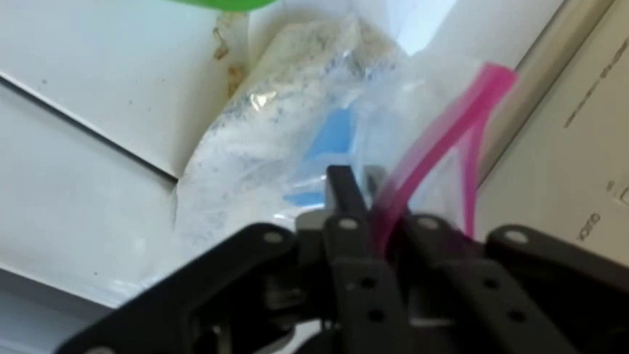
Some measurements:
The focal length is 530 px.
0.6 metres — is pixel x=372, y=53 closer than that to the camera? Yes.
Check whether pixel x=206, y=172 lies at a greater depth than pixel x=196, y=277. Yes.
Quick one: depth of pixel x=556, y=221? 0.415 metres.
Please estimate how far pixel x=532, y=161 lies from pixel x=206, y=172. 0.266 metres.
